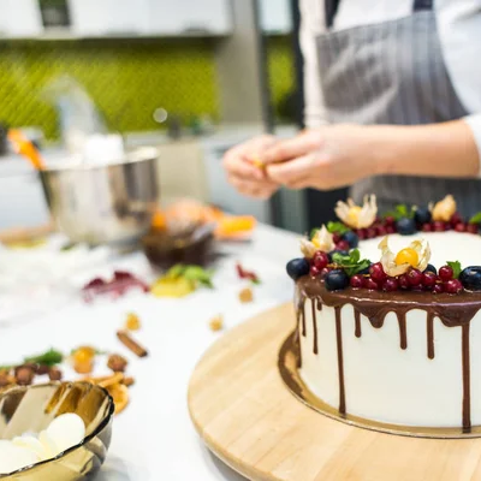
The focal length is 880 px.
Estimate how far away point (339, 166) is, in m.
1.274
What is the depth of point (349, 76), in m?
1.524
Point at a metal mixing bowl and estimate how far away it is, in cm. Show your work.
Pixel: (105, 199)
Endpoints: (49, 208), (156, 189)
Apparent size = sqrt((156 - 49)^2 + (208 - 189)^2) = 109 px
Physical size: about 20.0 cm
Depth = focal length * physical size / apparent size = 880 * 20.0 / 109 = 161.5 cm
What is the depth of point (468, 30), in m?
1.350
